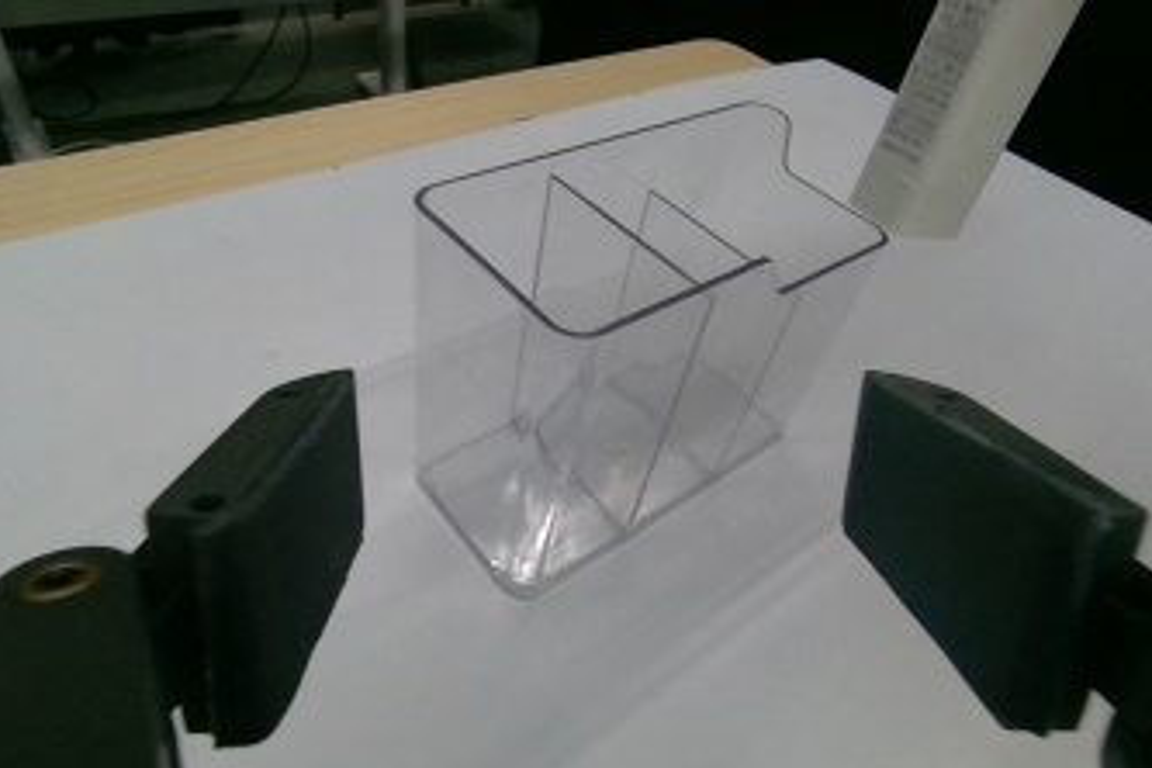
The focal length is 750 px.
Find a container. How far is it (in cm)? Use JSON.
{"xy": [641, 264], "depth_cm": 19.7}
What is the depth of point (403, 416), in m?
0.26
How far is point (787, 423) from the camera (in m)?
0.28
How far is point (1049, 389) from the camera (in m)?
0.32
